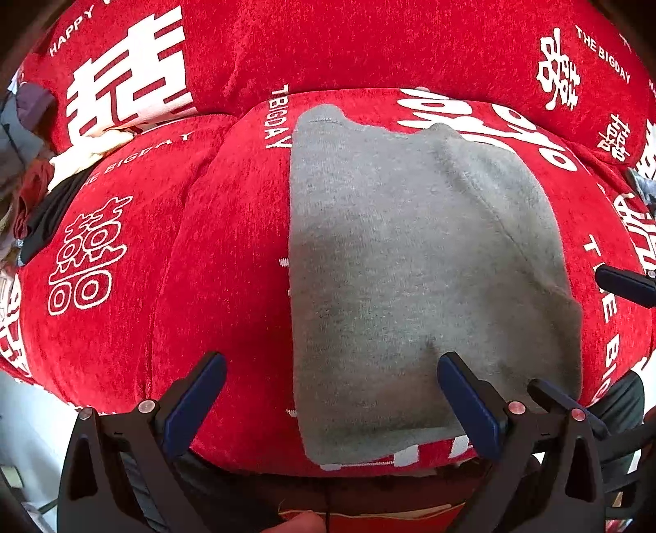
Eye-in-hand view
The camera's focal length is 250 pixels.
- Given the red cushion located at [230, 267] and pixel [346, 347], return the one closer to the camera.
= pixel [346, 347]
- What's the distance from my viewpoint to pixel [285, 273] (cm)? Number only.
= 18.3
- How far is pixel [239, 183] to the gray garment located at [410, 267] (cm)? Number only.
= 19.8
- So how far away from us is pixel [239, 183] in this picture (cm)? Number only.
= 23.9
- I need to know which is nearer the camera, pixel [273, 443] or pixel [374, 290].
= pixel [374, 290]
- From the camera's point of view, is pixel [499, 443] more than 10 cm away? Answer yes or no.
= no
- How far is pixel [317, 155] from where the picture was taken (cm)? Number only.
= 16.9
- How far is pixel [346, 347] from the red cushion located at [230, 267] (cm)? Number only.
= 12.5
